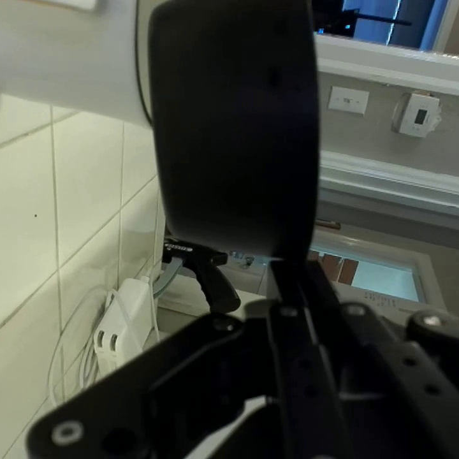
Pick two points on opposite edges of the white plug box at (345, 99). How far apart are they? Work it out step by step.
Physical size ≈ 11.4 cm
Opposite edges: (330, 97), (367, 103)
Apparent size = √((367 - 330)² + (103 - 97)²) = 37 px
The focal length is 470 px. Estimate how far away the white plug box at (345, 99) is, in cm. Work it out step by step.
Depth = focal length × physical size / apparent size = 470 × 11.4 / 37 = 144.8 cm
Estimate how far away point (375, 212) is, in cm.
151.6
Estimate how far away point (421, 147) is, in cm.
146.4
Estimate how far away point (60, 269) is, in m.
0.370
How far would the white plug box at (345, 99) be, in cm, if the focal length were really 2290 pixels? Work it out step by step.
Depth = focal length × physical size / apparent size = 2290 × 11.4 / 37 = 705.6 cm
